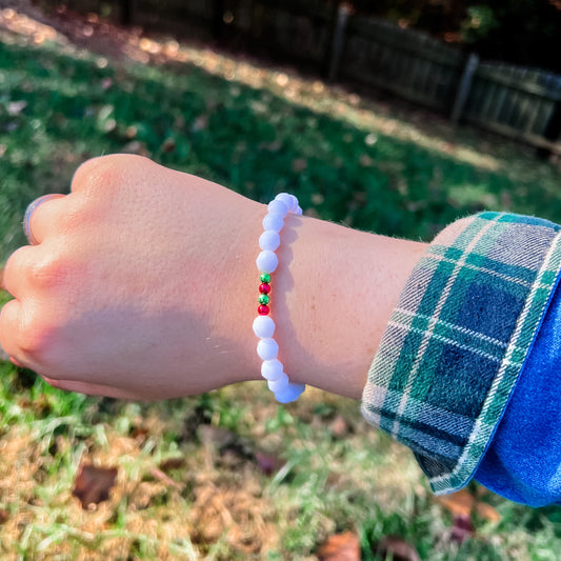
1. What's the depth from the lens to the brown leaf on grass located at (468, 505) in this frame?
116.2 centimeters
